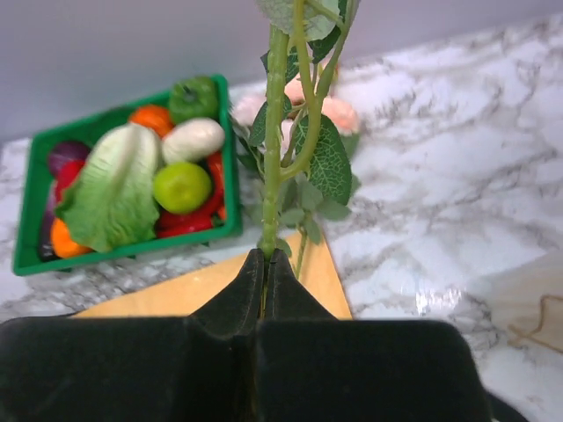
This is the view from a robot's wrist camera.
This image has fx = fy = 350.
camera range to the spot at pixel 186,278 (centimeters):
48.8
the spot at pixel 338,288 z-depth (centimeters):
42.4
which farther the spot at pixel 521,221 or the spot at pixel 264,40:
spot at pixel 264,40
